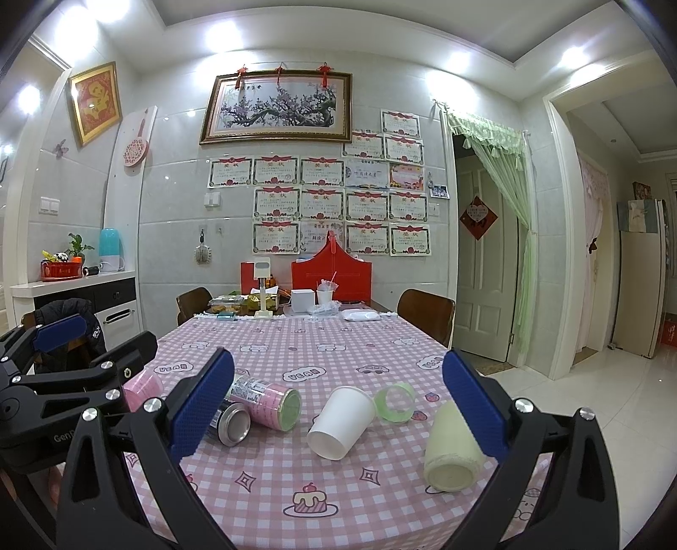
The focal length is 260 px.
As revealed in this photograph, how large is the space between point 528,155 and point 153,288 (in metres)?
3.010

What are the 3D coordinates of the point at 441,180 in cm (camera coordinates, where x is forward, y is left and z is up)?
(156.3, -69.0, 64.1)

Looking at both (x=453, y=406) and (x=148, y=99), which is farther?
(x=148, y=99)

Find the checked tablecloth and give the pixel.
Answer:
[381,499]

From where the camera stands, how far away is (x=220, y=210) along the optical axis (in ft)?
4.596

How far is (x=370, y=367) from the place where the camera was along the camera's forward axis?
0.557 m

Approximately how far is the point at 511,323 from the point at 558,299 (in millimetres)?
510

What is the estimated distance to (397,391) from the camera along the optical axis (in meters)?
0.443

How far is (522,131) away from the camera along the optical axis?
5.301 feet

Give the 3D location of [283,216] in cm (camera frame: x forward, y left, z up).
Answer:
(145.8, 30.7, 34.2)

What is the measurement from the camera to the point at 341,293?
4.367ft

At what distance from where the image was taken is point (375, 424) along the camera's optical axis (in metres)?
0.344

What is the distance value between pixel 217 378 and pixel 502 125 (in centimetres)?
245.7

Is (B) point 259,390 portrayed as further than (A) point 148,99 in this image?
No

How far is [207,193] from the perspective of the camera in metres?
1.378

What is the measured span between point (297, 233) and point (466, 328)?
189.6 cm

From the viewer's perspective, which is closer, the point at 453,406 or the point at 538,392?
the point at 453,406

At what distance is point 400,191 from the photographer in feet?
5.037
